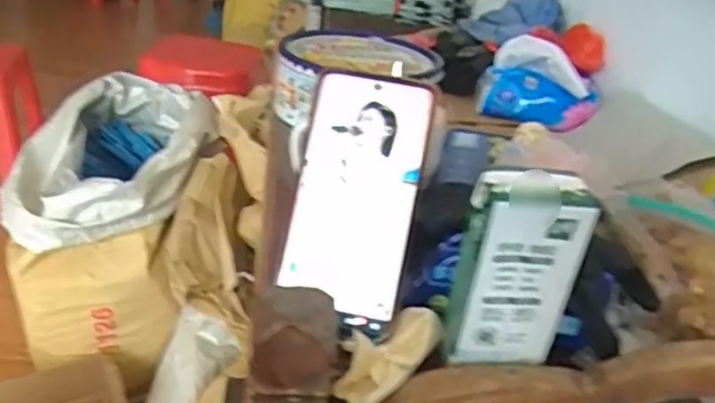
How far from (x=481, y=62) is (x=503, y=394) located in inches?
23.89

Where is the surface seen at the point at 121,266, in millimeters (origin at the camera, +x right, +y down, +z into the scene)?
(-372, 103, 1055)

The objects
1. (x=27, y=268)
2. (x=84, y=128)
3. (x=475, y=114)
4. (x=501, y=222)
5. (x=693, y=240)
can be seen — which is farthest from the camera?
(x=84, y=128)

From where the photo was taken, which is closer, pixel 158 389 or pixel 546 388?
pixel 546 388

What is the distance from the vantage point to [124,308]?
1.075 meters

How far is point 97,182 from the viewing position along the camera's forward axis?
95.7cm

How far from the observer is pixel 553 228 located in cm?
34.8

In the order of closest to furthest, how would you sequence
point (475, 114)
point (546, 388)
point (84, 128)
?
1. point (546, 388)
2. point (475, 114)
3. point (84, 128)

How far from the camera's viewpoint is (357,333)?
1.326 feet

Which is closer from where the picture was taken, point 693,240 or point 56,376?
point 693,240

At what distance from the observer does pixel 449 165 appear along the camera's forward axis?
53.9cm

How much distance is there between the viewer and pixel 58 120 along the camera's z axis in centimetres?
123.1

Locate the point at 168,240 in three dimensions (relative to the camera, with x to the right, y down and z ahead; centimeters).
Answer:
(-29.8, 6.1, 106.0)

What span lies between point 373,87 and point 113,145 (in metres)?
0.997

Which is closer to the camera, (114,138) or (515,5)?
(515,5)

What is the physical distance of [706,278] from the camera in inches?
16.69

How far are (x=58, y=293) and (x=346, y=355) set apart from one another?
78.4 centimetres

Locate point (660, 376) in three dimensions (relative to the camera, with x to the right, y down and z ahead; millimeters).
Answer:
(175, 101, 388)

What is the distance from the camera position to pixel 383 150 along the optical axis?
416mm

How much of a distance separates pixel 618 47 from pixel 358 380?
89.1cm

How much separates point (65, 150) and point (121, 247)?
9.59 inches

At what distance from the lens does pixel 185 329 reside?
1.090 metres

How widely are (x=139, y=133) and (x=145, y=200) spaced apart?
418 mm
